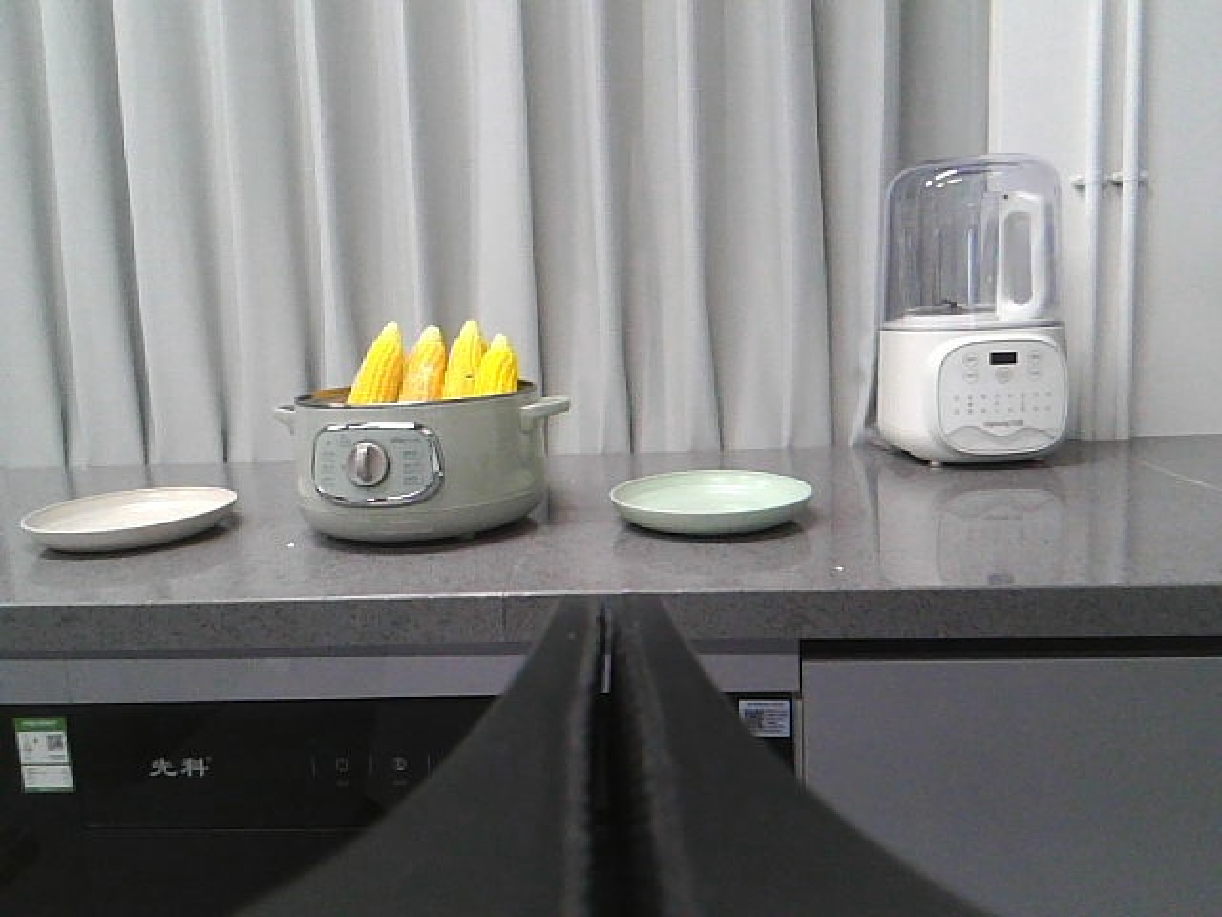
1. In image terms, which way, right or left, should the gripper shift to go from the white blender over to the corn?
A: left
B: right
A
2. To get the white blender more centred, should the arm rotate the camera a bit right?
A: yes
B: no
A
3. After exchanging the two side halves of this picture, would the right half contain the corn?
A: no
B: yes
B
